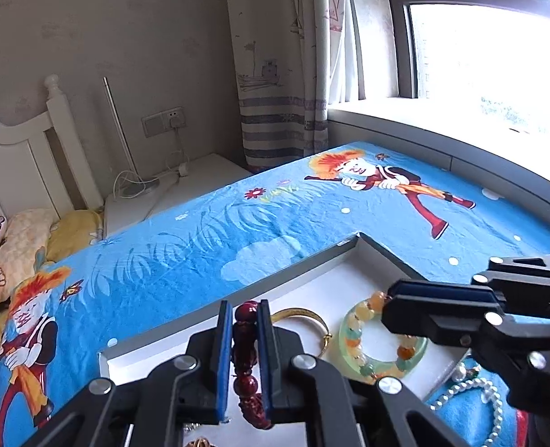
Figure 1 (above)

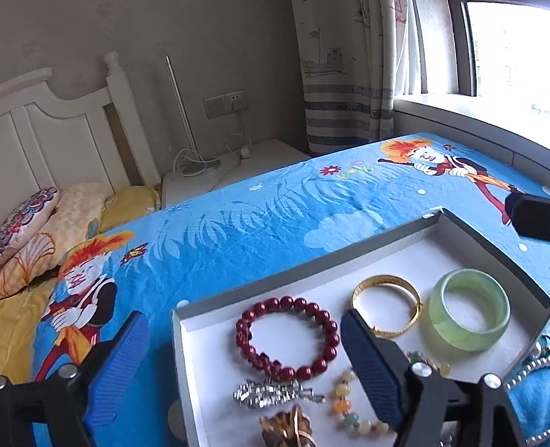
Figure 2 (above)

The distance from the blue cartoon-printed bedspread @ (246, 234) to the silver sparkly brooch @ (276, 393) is 21.1 centimeters.
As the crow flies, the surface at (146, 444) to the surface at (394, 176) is 46.1 centimeters.
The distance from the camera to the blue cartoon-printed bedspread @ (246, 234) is 34.1 centimeters.
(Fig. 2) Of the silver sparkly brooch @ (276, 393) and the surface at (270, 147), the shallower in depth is the silver sparkly brooch @ (276, 393).
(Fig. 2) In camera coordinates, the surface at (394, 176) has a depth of 41.5 centimeters.
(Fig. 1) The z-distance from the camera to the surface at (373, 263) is 28.3 centimeters.
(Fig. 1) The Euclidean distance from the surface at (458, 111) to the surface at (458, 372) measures 84.7 centimeters.
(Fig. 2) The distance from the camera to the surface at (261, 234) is 33.6 centimeters.
